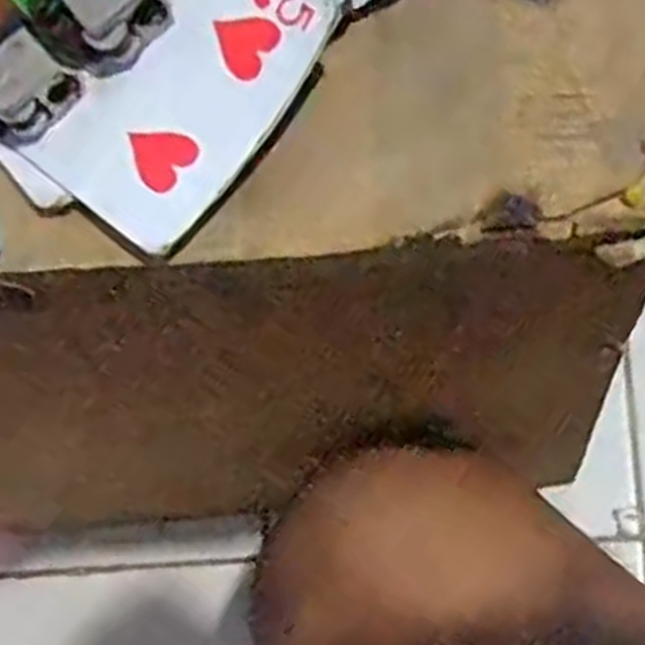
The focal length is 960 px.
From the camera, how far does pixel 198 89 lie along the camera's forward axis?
204 millimetres

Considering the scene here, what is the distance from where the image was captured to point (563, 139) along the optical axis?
194 mm

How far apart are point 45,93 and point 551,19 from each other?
4.11 inches

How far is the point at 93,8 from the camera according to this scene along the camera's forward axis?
20.3 cm

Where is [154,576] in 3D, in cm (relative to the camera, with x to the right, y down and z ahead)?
(-8.9, 13.9, 53.4)

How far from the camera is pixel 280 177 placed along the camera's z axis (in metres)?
0.205

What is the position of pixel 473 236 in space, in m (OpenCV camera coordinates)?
(0.031, -0.017, 0.193)

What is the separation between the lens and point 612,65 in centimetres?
19.6

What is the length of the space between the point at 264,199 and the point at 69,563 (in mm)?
394

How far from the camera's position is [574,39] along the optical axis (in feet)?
0.657

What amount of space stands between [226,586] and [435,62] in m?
0.386

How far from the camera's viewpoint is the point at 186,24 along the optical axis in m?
0.208

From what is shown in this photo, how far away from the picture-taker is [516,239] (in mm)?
191

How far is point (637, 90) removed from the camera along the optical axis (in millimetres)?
194

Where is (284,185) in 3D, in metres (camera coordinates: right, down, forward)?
(-0.007, -0.028, 0.205)
